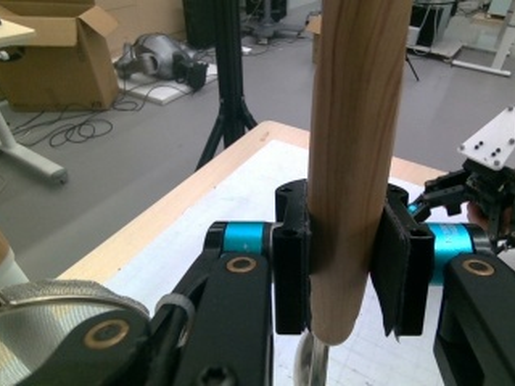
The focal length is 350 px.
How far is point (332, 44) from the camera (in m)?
0.07
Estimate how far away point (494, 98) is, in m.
2.69
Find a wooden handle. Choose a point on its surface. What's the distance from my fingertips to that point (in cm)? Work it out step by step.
Where the fingertips would meet: at (336, 212), depth ~ 11.2 cm
Wooden handle: at (364, 28), depth ~ 6.7 cm
Forward = object depth - fingertip depth = 6.7 - 11.2 = -4.5 cm
Right of the fingertips ~ 0.1 cm
Down from the fingertips ~ -3.8 cm
Distance = sqrt(forward**2 + right**2 + down**2) = sqrt((-4.5)**2 + 0.1**2 + (-3.8)**2) = 5.9 cm
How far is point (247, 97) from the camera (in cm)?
240.5
